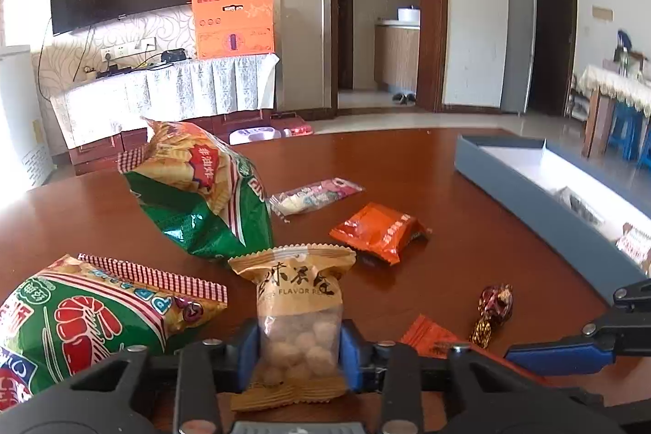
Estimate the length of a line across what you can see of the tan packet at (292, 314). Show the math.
True size ≈ 6.6 cm
Edge pixels: (291, 245), (295, 403)
Size in the image = √((295 − 291)² + (403 − 245)²) = 158 px
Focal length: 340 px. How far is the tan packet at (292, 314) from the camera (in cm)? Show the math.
Depth = focal length × true size / size in the image = 340 × 6.6 / 158 = 14.2 cm
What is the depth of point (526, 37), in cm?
225.4
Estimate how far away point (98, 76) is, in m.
1.615
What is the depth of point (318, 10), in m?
1.794
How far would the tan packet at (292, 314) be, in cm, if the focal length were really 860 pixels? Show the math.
Depth = focal length × true size / size in the image = 860 × 6.6 / 158 = 35.9 cm
